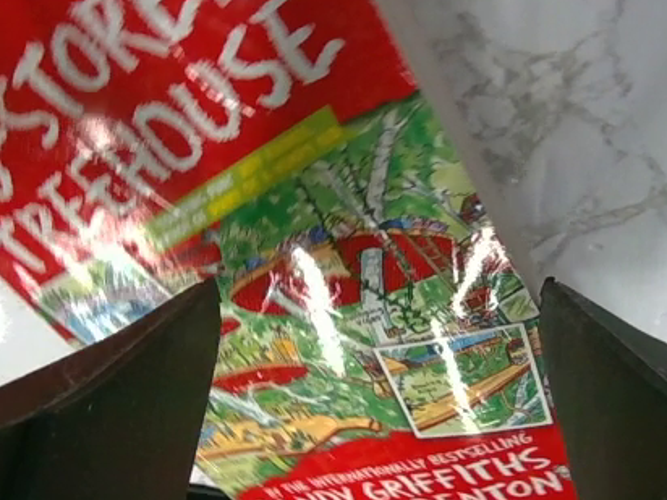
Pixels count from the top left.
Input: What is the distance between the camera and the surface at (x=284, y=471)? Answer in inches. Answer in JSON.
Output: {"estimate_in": 8}
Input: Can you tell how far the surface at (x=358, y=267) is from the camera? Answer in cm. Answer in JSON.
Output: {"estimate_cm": 14}
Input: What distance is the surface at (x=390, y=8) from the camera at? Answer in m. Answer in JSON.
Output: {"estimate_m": 0.12}
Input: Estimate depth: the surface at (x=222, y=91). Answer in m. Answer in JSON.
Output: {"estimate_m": 0.12}
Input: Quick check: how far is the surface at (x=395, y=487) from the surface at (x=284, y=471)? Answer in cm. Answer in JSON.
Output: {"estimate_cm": 4}
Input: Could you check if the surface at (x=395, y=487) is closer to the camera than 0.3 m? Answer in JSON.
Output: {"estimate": true}
